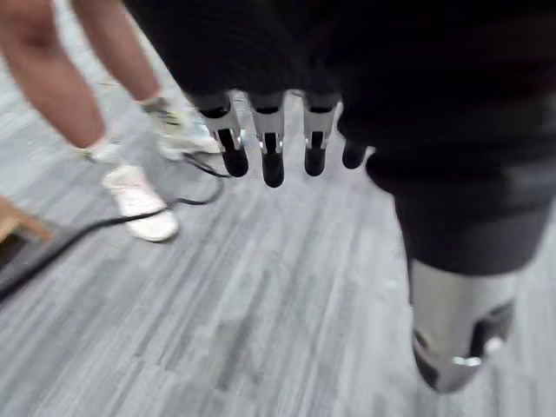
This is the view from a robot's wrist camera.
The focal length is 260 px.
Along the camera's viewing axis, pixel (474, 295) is 93 mm out.
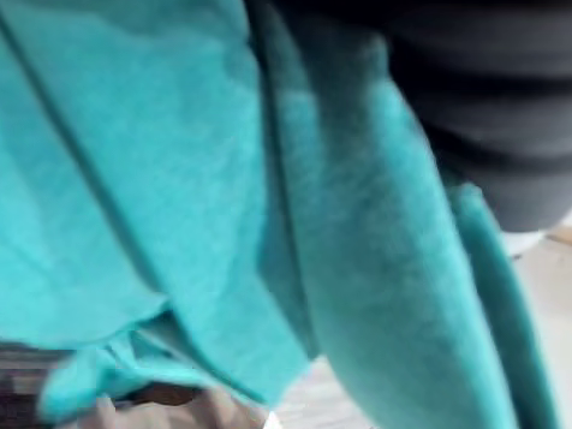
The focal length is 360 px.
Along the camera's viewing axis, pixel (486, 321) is 72 mm out.
